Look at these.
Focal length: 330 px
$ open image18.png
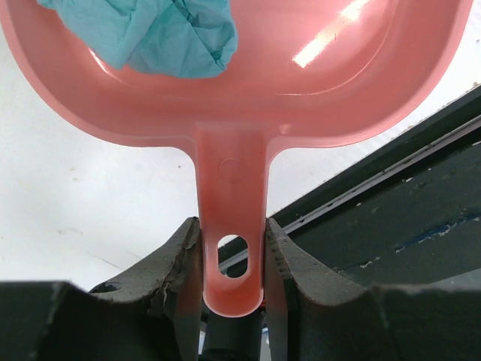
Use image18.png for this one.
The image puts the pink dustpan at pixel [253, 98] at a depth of 13.6 centimeters.
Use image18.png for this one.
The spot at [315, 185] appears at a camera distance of 23.7 centimeters.
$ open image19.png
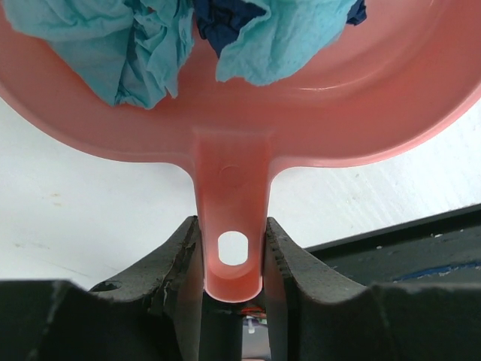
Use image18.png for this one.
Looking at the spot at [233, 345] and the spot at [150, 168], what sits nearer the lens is the spot at [150, 168].
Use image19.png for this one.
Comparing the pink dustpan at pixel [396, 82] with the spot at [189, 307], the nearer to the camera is the spot at [189, 307].
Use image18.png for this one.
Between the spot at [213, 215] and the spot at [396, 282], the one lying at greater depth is the spot at [396, 282].
